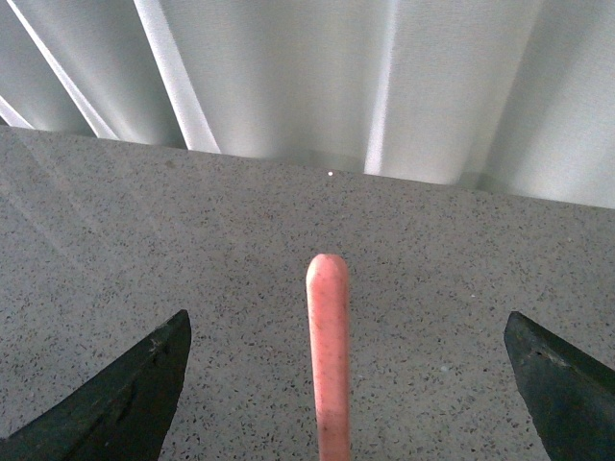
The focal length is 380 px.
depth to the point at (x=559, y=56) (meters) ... 0.28
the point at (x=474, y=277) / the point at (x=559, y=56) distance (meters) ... 0.17
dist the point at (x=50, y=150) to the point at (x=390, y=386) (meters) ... 0.47
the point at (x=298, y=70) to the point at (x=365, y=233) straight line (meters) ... 0.16
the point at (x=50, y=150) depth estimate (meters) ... 0.46
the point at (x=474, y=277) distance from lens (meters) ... 0.31
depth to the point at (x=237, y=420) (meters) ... 0.25
